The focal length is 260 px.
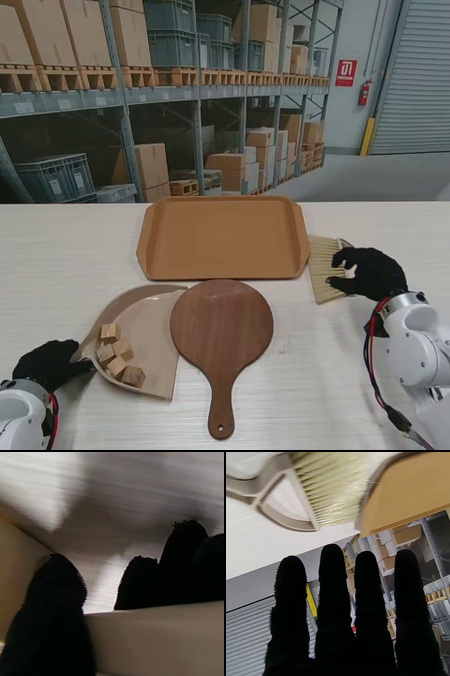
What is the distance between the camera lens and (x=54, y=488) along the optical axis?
10.4 cm

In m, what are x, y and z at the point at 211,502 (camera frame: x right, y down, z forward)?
(0.035, -0.022, 0.087)

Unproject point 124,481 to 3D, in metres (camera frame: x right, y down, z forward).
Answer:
(0.005, -0.028, 0.091)

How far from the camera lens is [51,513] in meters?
0.119

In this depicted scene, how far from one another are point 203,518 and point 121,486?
1.25 inches

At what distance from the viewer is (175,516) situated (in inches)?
3.71

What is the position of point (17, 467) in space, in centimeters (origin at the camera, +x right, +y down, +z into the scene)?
(-3.1, -3.3, 10.0)

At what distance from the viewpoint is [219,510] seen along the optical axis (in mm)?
89

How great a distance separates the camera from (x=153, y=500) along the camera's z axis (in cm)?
9.5

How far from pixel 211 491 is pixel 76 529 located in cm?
6.6

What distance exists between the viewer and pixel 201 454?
0.072 m

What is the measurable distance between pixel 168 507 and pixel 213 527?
0.020 meters

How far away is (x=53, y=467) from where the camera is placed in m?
0.095

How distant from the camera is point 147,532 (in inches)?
4.42

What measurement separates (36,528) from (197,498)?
0.254ft

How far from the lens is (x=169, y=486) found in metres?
0.086
